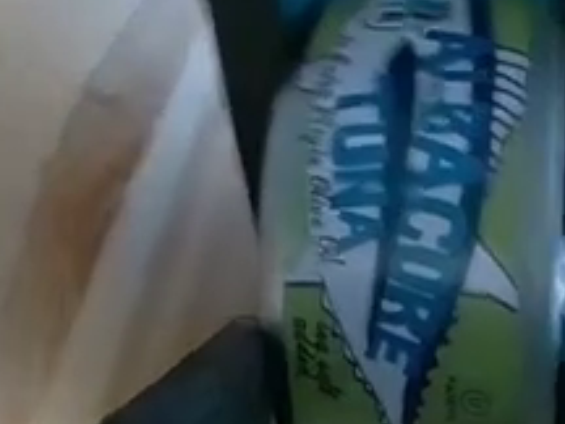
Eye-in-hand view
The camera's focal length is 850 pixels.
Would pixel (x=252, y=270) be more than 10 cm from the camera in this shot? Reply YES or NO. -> YES.
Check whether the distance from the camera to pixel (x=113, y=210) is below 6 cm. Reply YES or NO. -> NO.
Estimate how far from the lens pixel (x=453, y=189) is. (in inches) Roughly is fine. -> Pixel (x=453, y=189) sits 3 in from the camera.
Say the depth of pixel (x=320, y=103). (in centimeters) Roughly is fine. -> In this image, the depth of pixel (x=320, y=103) is roughly 10 cm.
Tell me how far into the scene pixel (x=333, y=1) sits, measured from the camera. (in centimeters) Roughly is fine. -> The z-distance from the camera to pixel (x=333, y=1) is 11 cm.
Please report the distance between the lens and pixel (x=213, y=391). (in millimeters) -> The distance from the camera to pixel (x=213, y=391) is 82 mm.
